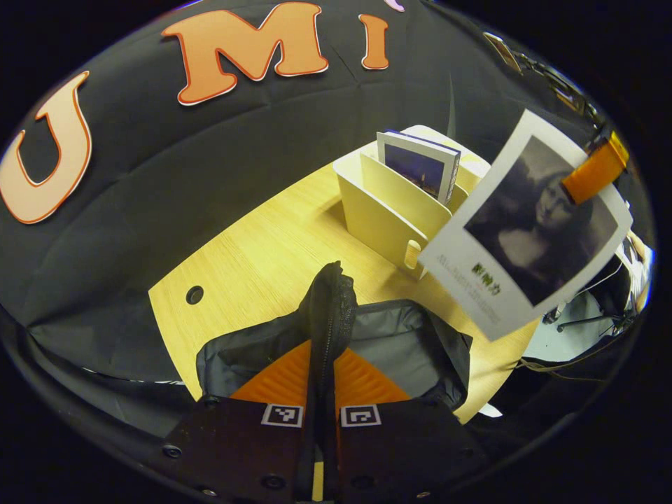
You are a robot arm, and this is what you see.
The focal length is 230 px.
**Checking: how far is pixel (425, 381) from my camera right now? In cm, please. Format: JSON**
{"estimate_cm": 28}

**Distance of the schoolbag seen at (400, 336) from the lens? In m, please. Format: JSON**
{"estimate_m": 0.33}

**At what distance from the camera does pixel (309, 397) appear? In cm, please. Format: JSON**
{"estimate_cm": 7}

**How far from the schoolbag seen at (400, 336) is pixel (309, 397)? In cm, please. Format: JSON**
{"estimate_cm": 30}

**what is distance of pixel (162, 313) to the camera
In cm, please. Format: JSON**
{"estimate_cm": 43}

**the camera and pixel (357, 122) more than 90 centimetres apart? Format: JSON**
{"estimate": false}

